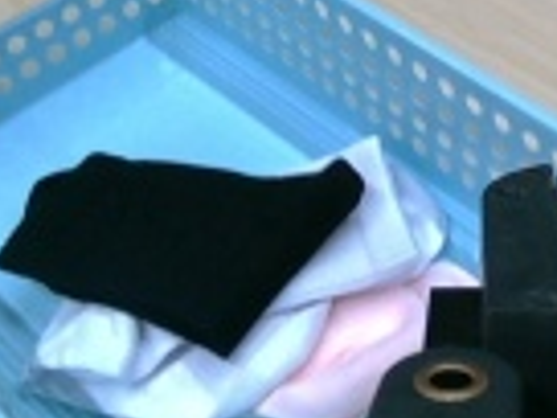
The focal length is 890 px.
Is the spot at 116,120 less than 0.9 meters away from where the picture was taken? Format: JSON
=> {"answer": true}
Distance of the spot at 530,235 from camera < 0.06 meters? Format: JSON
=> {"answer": false}
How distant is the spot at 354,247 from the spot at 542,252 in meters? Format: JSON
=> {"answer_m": 0.288}
